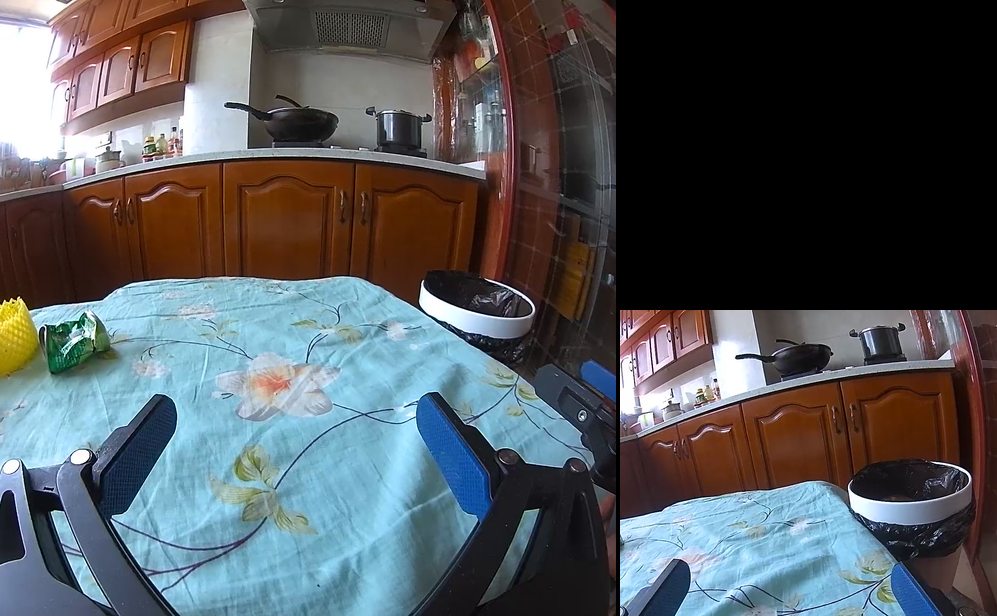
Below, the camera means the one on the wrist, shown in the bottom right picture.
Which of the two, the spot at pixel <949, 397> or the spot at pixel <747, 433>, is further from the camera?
Checking the spot at pixel <949, 397> against the spot at pixel <747, 433>, the farther from the camera turns out to be the spot at pixel <747, 433>.
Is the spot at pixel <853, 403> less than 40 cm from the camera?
no
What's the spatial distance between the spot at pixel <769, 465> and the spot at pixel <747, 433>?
From the spot at pixel <769, 465> to the spot at pixel <747, 433> it is 18.1 cm.
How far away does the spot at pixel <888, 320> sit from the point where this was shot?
Relative to the camera, the spot at pixel <888, 320> sits at a depth of 126.5 cm.
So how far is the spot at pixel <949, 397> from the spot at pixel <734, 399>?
Straight-line distance, the spot at pixel <949, 397> to the spot at pixel <734, 399>: 91.7 cm.
